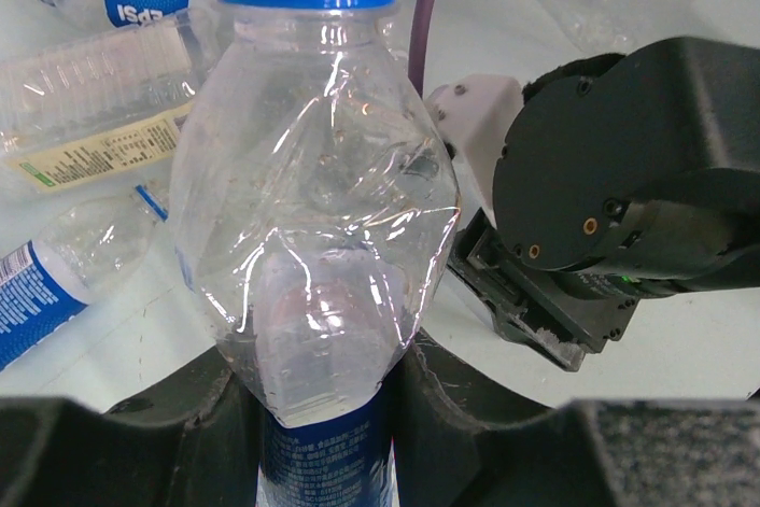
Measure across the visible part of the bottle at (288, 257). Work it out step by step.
Actual size ≈ 5.6 cm
Edge pixels: (179, 257), (446, 257)
Size in pixels = 446 − 179 = 267 px
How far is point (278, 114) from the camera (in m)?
0.082
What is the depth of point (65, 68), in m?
0.324
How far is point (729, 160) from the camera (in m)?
0.099
